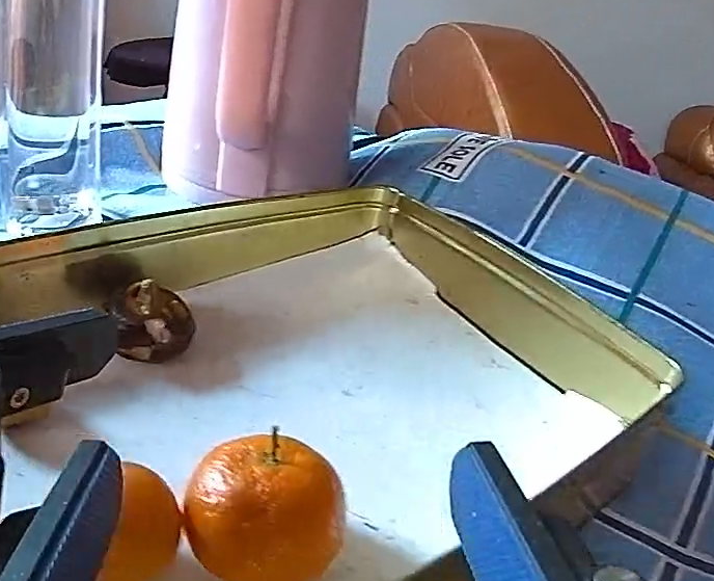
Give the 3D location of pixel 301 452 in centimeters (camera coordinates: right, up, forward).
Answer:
(-1.5, -4.6, 17.5)

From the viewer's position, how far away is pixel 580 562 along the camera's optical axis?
0.084 m

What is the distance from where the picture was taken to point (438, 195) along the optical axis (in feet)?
1.401

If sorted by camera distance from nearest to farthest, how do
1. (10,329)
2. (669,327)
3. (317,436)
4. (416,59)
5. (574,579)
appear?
(574,579) → (10,329) → (317,436) → (669,327) → (416,59)

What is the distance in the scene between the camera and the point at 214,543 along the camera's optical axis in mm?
157

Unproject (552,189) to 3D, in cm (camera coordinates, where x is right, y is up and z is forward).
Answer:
(13.3, 6.7, 41.3)

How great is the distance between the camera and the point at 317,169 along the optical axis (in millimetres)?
425

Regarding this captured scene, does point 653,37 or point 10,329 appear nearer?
point 10,329

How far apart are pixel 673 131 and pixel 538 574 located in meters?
2.761

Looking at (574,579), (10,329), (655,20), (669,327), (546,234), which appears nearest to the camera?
(574,579)

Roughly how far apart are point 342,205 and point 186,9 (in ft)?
0.598

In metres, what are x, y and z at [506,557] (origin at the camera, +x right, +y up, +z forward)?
(0.024, -0.041, 0.092)

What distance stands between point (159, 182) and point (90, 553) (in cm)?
37.8

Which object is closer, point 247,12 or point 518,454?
point 518,454

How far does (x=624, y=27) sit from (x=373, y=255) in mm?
2461

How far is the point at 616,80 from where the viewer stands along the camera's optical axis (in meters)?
2.397

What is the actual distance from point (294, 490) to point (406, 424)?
94mm

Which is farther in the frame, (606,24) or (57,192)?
(606,24)

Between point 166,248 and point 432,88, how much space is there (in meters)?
1.427

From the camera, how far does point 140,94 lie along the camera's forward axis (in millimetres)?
2127

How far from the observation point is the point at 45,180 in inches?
13.06

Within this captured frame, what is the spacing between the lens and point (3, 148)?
0.327 metres

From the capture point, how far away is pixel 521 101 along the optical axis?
1244 mm
